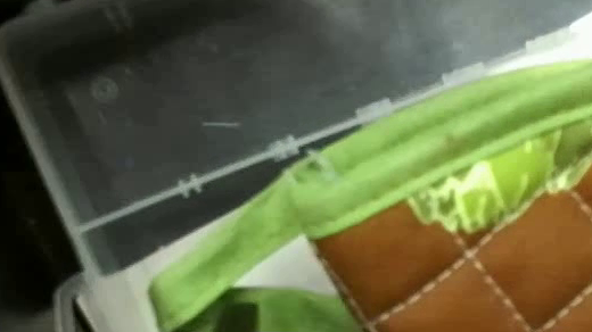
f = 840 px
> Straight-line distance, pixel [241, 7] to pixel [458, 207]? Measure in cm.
Roughly 8.2 cm in a straight line.
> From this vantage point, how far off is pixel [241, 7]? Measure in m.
0.198 m.
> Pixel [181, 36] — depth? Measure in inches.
That's 7.7 in.
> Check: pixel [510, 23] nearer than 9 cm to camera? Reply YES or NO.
NO
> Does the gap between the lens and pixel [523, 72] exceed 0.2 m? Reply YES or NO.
NO
